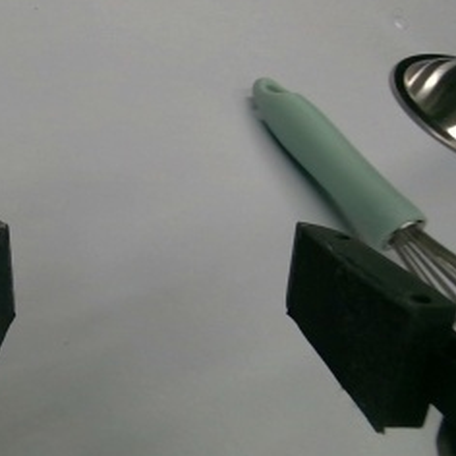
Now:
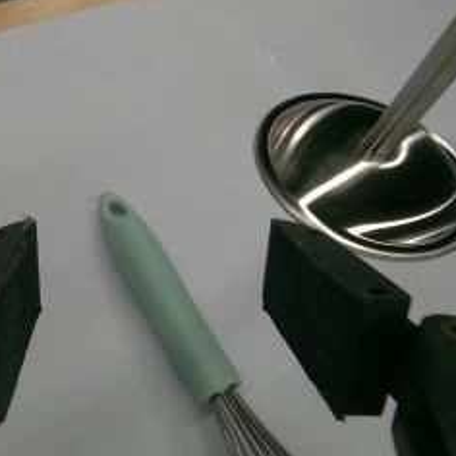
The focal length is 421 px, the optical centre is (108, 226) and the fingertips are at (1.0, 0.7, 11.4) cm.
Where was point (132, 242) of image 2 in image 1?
[297, 113]
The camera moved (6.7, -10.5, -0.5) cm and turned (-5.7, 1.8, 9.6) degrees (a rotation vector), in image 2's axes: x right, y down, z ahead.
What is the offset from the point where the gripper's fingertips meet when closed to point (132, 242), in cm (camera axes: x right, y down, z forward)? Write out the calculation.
In image 1: (297, 113)
Lens distortion: small
Without the rotation = (297, 113) rotated by (5.7, -1.8, -9.6) degrees = (262, 39)
Parallax in y = 39 - 242 = -203 px
Pixels from centre = 39 - 226 = -187 px
Depth = (focal length * move down - pixels from centre * move ahead) / parallax = (421 * (-10.5) - (-187) * (-0.5)) / (-203) = (-4420.5 - 93.5) / (-203) = -4514 / (-203) = 22.2 cm
Right of the camera = (x - centre x) * depth / focal length = (132 - 108) * 22.2 / 421 = 1.3 cm
Down from the camera = (y - centre y) * depth / focal length = (242 - 226) * 22.2 / 421 = 0.8 cm
From the fingertips = (right, down, depth) - fingertips = (1.3, 0.8, 22.2) - (1.0, 0.7, 11.4) = (0.3, 0.1, 10.8) cm
Would closing now pinch that exact spot? no
